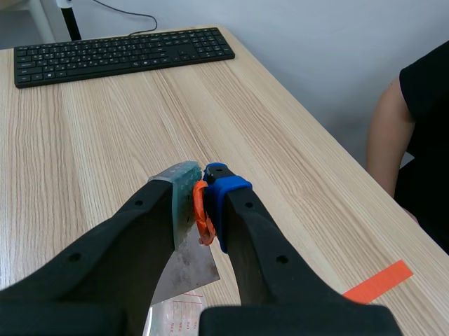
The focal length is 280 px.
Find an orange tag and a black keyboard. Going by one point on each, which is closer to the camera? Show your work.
Orange tag: at (396, 273), depth ≈ 32.7 cm
Black keyboard: at (43, 64), depth ≈ 49.3 cm
Comparison: 32.7 < 49.3
Closer: orange tag
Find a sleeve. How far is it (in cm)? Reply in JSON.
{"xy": [424, 80], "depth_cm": 48.9}
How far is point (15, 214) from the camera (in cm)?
32.6
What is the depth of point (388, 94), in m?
0.556
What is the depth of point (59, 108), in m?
0.449
